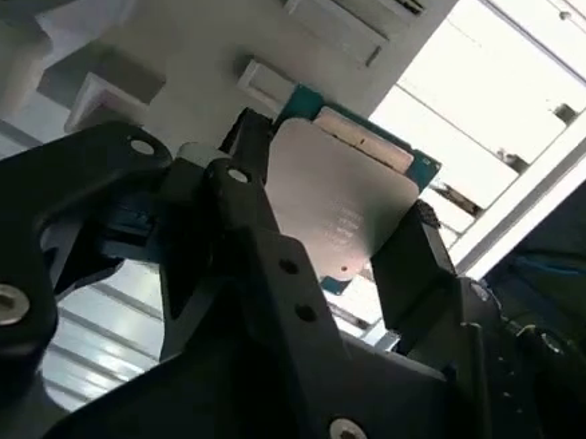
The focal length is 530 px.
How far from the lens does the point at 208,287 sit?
96 millimetres

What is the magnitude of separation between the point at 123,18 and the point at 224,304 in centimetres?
23.8

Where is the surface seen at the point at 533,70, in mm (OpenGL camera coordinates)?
(136, 85, -296)

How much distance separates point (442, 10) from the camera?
274 mm

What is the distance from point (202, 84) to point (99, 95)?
56 mm

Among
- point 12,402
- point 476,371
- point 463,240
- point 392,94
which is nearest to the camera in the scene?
point 12,402

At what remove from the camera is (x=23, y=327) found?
0.06m

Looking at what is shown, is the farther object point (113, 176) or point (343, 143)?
point (343, 143)

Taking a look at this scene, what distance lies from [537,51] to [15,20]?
0.26 meters

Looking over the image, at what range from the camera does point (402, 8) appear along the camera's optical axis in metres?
0.27

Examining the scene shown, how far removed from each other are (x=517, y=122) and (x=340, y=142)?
0.705ft

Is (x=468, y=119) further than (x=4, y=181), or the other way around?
(x=468, y=119)

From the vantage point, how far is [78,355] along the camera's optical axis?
0.42 meters

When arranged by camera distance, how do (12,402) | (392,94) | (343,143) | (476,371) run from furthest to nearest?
(392,94) → (343,143) → (476,371) → (12,402)

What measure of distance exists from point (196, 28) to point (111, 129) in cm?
19.5

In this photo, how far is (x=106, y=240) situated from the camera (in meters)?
0.10

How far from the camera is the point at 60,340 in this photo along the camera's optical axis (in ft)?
1.35

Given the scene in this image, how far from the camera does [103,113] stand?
29.1 cm

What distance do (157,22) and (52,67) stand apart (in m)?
0.07

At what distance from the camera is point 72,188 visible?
8.8cm

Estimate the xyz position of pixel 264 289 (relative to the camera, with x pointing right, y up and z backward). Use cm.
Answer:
(-0.4, -1.1, -8.1)

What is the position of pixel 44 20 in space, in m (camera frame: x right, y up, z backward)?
(-0.081, 0.065, -0.171)

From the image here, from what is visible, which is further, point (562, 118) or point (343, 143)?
point (562, 118)
